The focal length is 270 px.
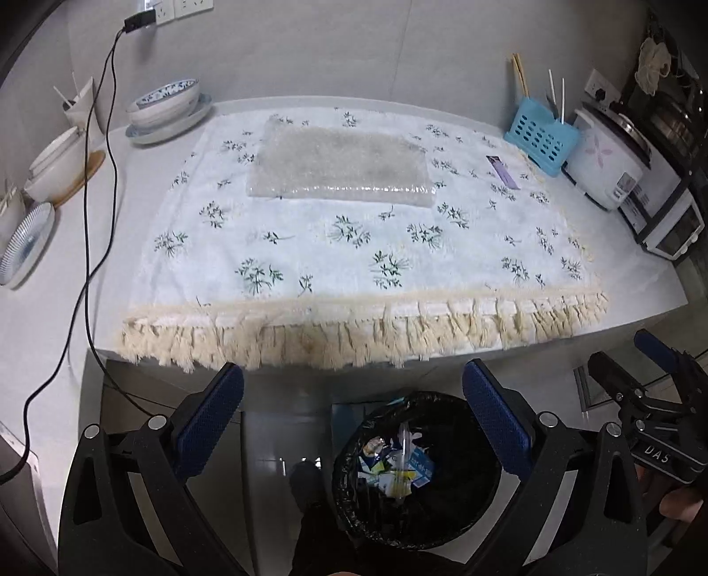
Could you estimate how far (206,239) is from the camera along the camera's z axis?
9.96 inches

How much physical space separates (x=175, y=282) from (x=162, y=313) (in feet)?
0.113

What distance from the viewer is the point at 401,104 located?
50.4 cm

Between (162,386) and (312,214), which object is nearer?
(312,214)

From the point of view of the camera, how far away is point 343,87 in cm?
46.6

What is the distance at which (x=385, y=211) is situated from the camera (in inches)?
11.78

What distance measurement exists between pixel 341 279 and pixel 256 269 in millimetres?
79

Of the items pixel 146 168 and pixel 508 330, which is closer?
pixel 508 330

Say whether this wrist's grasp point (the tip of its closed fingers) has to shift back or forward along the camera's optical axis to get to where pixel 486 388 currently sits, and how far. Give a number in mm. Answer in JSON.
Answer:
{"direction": "back", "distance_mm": 44}

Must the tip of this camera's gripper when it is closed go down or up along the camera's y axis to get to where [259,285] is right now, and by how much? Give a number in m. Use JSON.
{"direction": "up", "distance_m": 0.040}

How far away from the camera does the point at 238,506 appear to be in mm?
662

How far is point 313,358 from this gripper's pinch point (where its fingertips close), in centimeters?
8.4

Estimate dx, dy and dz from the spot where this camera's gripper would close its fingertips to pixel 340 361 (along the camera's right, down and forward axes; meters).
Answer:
(-0.008, 0.020, 0.079)

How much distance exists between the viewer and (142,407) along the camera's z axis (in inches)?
11.56

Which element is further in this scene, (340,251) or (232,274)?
(340,251)

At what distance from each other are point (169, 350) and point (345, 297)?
0.532 feet

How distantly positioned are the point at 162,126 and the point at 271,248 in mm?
372

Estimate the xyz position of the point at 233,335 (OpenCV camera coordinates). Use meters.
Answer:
(-0.096, 0.036, 0.206)

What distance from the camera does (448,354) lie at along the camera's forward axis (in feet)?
0.742

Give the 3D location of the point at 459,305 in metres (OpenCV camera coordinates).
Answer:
(0.101, 0.014, 0.241)

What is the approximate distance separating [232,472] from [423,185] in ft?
3.018

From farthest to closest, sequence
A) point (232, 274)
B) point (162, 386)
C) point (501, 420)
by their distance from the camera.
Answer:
point (162, 386)
point (232, 274)
point (501, 420)

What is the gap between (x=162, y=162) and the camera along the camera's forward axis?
327 millimetres

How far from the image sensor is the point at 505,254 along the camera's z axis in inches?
11.42

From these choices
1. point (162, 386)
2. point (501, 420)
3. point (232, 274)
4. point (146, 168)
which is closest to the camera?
point (501, 420)

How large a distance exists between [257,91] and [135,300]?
1.657 ft

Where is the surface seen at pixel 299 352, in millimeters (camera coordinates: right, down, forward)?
(-41, 48, 207)
